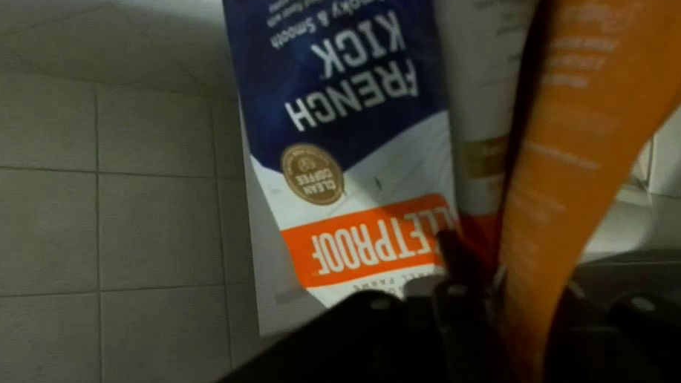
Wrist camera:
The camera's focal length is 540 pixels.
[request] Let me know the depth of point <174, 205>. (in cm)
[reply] Around 54.4 cm.
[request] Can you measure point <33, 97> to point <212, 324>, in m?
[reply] Around 0.265 m.
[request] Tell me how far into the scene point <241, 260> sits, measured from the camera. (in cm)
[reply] Around 55.5 cm.
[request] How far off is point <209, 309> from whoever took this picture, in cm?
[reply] Around 52.1 cm.
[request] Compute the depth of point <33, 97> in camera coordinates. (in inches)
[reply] Around 20.4 in.
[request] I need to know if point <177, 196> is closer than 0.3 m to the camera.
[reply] No.
